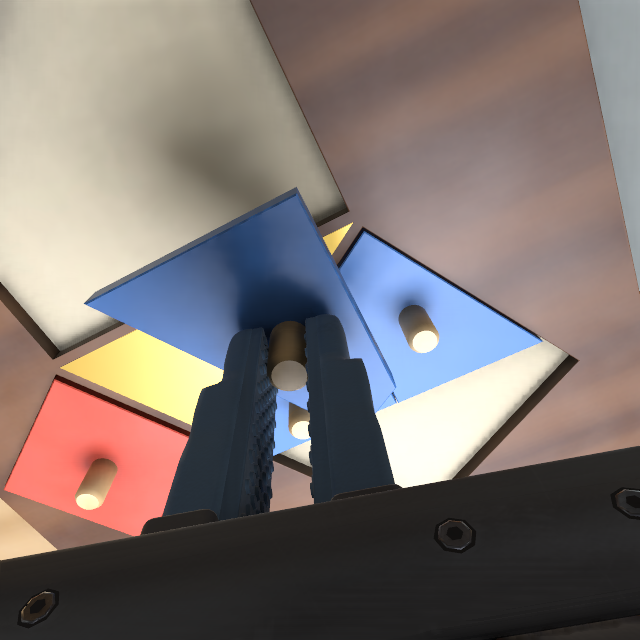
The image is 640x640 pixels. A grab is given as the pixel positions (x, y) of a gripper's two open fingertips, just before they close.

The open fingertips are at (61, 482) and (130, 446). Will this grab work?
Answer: Yes

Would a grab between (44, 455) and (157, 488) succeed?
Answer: Yes

